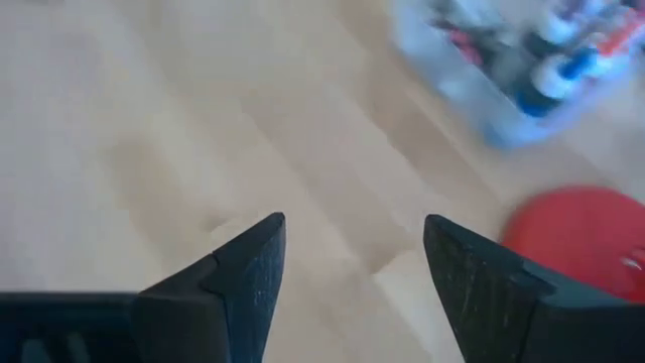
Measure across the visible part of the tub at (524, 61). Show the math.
Real size: about 21.8 cm
Edge pixels: (421, 74), (627, 74)
Apparent size = 627 - 421 = 206 px
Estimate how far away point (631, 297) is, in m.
0.244
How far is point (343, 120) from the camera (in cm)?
31.9
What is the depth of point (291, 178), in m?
0.301
